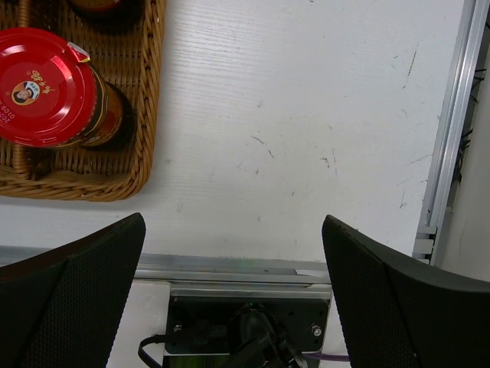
How far does the camera sit from the red jar at 57,103?
Answer:
16.9cm or so.
How far to the side of the end effector does the red jar at 57,103 lie?
Answer:
Best guess: 10.1cm left.
